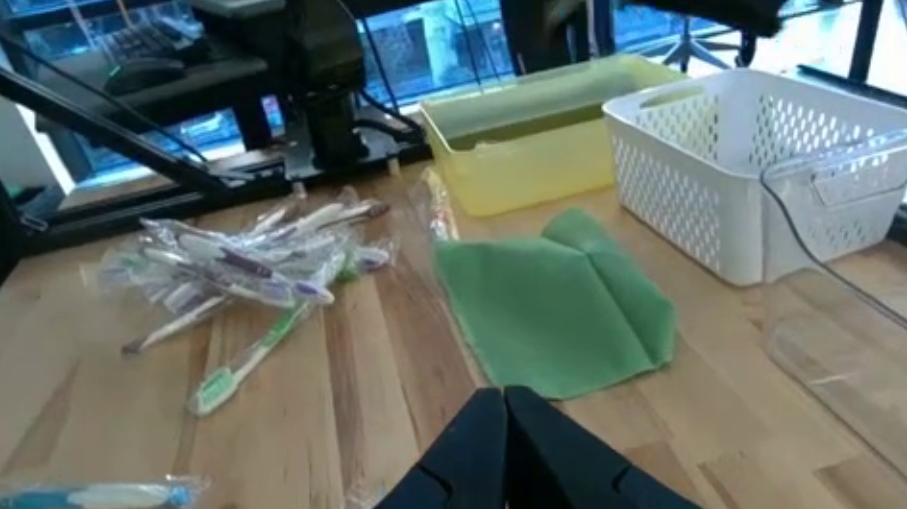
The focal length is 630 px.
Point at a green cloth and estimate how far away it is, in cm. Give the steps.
Location: (565, 319)
Opposite edges: (463, 334), (642, 275)
Span in the image = √((642 - 463)² + (334 - 275)²) = 188 px
Physical span ≈ 12.3 cm
Distance from the camera = focal length · physical span / span in the image = 630 · 12.3 / 188 = 41.2 cm
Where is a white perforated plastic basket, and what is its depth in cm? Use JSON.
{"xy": [702, 129], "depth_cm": 54.8}
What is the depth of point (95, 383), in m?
0.446
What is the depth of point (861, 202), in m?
0.390
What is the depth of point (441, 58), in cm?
339.0
